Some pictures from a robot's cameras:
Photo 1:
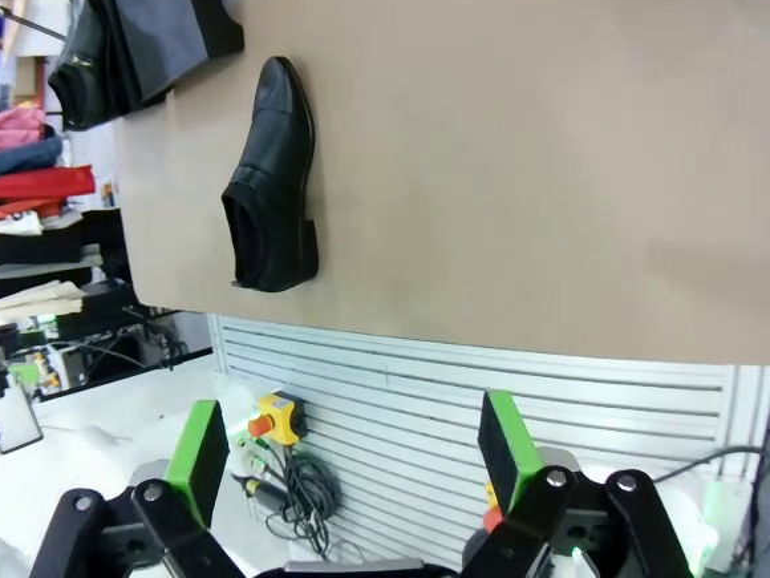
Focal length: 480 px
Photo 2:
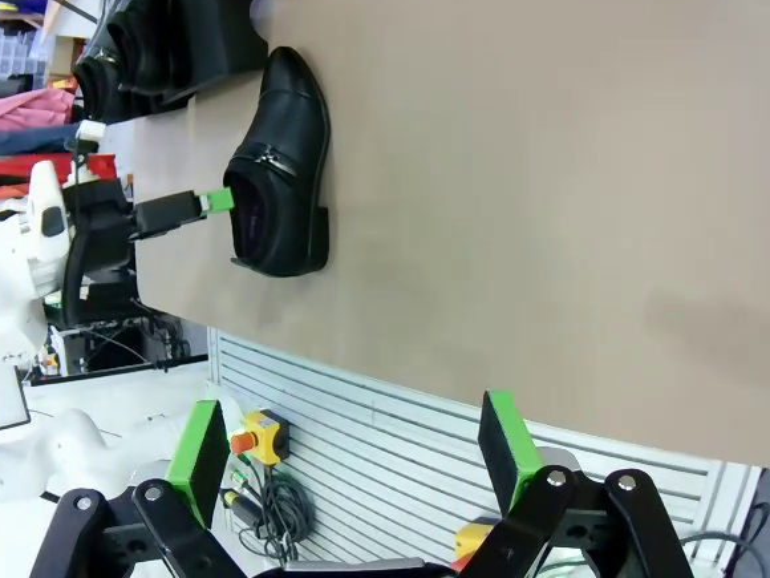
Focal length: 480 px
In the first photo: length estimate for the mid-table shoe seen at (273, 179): 27.0 cm.
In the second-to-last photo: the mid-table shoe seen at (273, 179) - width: 8.8 cm.
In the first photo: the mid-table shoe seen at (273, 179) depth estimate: 50.6 cm.
